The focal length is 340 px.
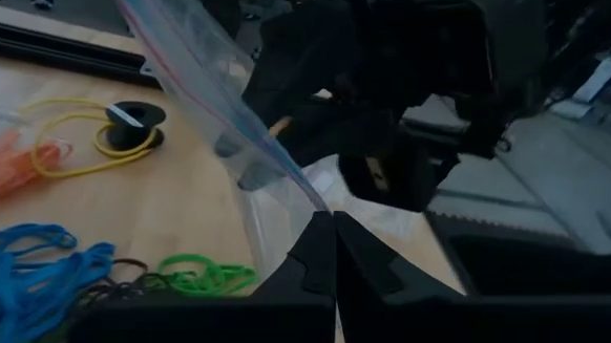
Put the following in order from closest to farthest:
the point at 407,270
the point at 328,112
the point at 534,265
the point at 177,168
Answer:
the point at 407,270 → the point at 328,112 → the point at 177,168 → the point at 534,265

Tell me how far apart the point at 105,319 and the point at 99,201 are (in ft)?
1.204

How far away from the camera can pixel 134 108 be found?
0.424 metres

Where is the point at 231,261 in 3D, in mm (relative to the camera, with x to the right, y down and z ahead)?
(-74, 91, 343)

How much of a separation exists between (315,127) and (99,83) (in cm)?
48.4

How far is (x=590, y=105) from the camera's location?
4.060 m

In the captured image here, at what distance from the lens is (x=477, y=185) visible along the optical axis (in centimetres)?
223.2

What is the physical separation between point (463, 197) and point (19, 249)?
2.135 m

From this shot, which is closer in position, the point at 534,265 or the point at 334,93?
the point at 334,93

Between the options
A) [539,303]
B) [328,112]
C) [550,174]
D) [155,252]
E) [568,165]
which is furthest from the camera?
[568,165]

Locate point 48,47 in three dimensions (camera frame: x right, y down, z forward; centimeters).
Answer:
(-40.0, -19.3, 52.2)

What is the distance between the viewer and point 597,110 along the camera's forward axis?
13.251 feet

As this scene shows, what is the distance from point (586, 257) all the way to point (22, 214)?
0.789 m

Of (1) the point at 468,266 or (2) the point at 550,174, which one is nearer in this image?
(1) the point at 468,266

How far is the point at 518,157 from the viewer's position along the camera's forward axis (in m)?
2.841

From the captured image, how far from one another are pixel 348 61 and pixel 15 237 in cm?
31.7

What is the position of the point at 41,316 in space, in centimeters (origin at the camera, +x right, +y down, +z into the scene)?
(-18.5, 10.2, 23.7)

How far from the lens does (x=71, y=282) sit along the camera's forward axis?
25.3 centimetres

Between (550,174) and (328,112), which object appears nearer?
(328,112)

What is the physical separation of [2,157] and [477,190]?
232.7cm

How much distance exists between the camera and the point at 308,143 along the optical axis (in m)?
0.162

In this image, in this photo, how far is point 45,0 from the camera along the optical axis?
2.267 metres

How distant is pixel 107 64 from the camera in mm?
530
